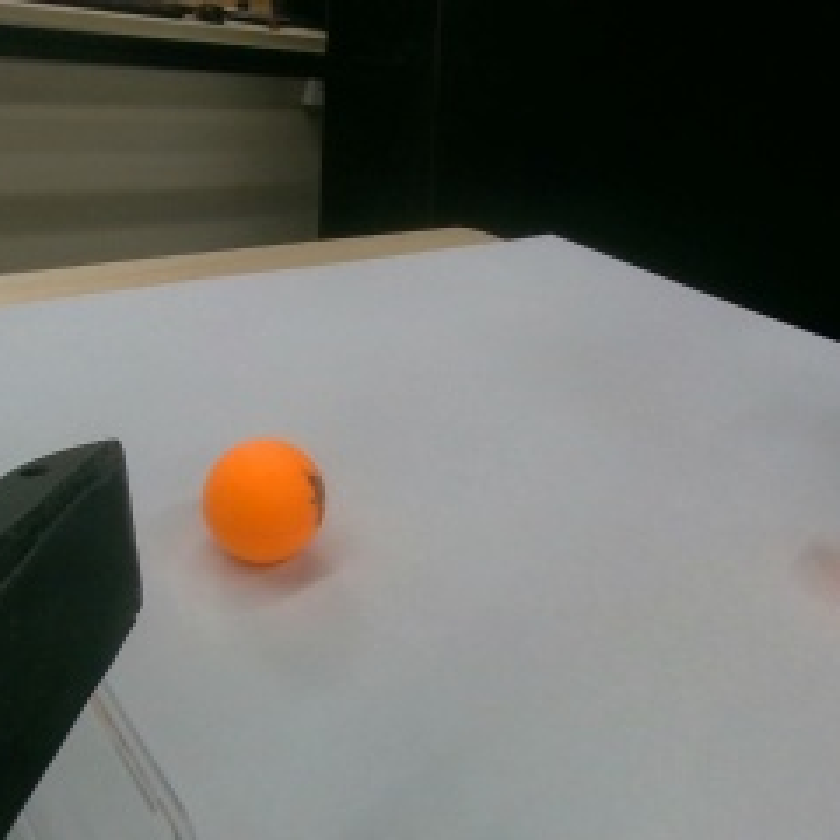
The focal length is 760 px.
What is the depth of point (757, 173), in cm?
95.9
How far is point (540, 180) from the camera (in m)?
1.25
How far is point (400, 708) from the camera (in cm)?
21.0
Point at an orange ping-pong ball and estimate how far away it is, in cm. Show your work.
Position in the image: (264, 481)
Endpoints: (264, 439), (264, 565)
Span in pixels = 565 - 439 = 126 px
Real span ≈ 4.0 cm
Distance from the camera = focal length · real span / span in pixels = 760 · 4.0 / 126 = 24.1 cm
